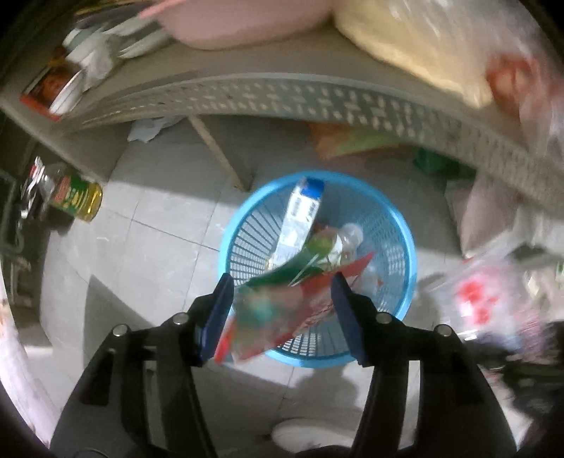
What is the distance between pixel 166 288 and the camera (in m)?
0.486

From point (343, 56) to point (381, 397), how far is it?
0.750ft

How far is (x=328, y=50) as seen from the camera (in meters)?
0.154

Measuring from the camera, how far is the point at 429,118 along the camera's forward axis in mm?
139

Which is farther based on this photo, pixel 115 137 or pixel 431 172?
pixel 115 137

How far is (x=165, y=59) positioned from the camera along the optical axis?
20.4 centimetres

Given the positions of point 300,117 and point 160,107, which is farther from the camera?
point 160,107

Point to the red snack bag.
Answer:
[282, 314]

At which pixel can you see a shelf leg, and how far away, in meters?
[219,155], 0.374 meters

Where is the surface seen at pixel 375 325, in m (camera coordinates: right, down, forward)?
(0.033, 0.036, 0.067)

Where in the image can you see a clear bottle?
(344, 240)

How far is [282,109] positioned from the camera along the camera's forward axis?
0.637 ft

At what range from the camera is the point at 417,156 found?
1.481 feet

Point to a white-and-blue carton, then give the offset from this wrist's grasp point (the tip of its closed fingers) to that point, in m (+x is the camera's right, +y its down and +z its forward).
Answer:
[300, 219], offset (0.021, -0.042, 0.131)

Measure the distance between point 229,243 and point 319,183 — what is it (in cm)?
13.9

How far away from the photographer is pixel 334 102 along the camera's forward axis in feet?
0.547

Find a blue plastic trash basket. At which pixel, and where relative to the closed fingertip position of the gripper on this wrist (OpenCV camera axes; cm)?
[399,233], offset (14.8, -2.4, 11.9)

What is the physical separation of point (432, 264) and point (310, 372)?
14.66 inches

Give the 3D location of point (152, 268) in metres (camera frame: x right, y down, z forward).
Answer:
(-0.361, 0.120, 0.508)

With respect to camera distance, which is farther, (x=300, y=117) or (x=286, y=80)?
(x=300, y=117)

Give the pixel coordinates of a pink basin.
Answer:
(247, 22)

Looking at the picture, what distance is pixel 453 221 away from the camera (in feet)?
1.407

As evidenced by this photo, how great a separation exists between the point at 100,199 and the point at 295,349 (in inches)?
33.68
